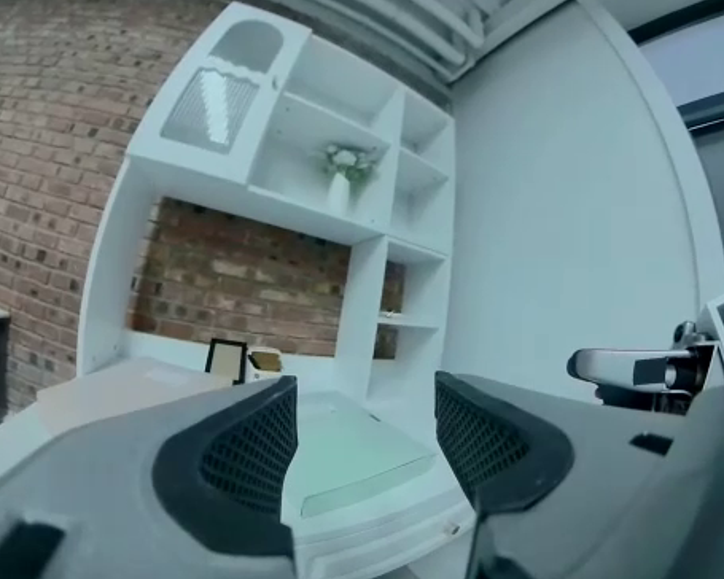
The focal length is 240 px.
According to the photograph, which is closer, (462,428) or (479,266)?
(462,428)

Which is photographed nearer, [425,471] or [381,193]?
[425,471]

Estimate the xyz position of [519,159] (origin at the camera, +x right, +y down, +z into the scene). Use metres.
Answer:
(0.751, -0.596, 0.918)

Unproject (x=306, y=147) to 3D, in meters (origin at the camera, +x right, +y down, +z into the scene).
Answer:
(-0.204, -0.511, 0.768)

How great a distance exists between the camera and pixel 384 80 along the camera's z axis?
0.728 meters

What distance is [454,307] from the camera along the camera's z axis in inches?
46.33

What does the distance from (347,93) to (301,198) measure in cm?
50.3

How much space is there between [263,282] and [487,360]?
967 millimetres

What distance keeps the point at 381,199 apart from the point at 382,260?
0.200 meters

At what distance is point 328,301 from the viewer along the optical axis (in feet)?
3.052

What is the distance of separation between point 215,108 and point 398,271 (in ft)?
2.937

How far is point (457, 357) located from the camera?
1.119m

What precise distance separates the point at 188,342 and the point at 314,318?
1.424 feet

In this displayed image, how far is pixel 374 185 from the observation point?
0.770m

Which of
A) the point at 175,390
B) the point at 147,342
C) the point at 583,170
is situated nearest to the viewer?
the point at 175,390

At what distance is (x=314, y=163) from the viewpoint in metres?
0.819

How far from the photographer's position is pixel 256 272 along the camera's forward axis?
80.2cm

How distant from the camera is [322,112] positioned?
23.40 inches

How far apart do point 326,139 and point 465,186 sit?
33.34 inches

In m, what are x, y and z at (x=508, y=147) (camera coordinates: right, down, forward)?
(0.739, -0.695, 0.967)

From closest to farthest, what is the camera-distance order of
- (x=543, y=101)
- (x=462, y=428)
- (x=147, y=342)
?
1. (x=462, y=428)
2. (x=147, y=342)
3. (x=543, y=101)

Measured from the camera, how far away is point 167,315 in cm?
66.2

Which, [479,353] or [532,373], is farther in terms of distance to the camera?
[479,353]
